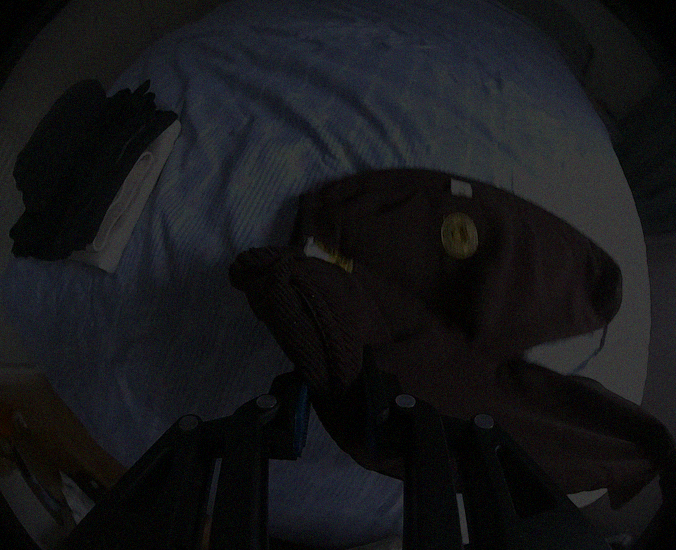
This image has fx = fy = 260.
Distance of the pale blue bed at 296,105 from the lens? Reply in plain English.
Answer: From where the picture was taken, the pale blue bed at 296,105 is about 27.9 centimetres away.
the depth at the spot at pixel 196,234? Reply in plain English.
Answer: Seen from the camera, the spot at pixel 196,234 lies at a depth of 25.4 centimetres.
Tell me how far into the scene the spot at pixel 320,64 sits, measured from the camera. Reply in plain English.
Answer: The distance between the lens and the spot at pixel 320,64 is 29.6 centimetres.
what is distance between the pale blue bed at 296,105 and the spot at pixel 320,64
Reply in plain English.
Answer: The segment joining the pale blue bed at 296,105 and the spot at pixel 320,64 has a length of 11.5 centimetres.
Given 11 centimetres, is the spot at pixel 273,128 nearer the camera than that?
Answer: no
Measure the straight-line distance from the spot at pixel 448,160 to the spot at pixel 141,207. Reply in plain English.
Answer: The 3D distance between the spot at pixel 448,160 and the spot at pixel 141,207 comes to 39.7 centimetres.
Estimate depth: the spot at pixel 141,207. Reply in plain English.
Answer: The z-distance from the camera to the spot at pixel 141,207 is 25.6 centimetres.
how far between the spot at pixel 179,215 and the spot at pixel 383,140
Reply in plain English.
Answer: Measured in 3D, the distance from the spot at pixel 179,215 to the spot at pixel 383,140 is 25.9 centimetres.
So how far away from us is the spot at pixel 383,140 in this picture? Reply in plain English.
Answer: Relative to the camera, the spot at pixel 383,140 sits at a depth of 27.7 centimetres.
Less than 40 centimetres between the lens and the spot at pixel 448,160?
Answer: yes
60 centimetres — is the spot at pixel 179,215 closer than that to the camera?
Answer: yes
